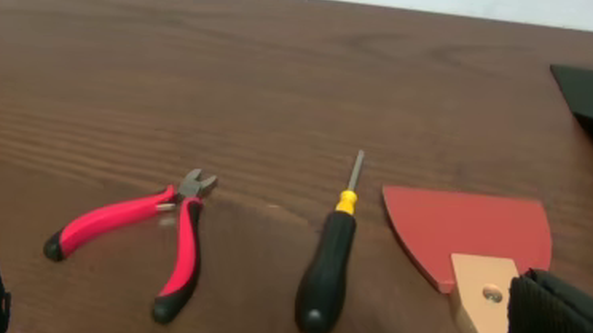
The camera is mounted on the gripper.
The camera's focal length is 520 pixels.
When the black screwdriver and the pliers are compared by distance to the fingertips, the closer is the black screwdriver.
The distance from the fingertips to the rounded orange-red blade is 24.0 cm.
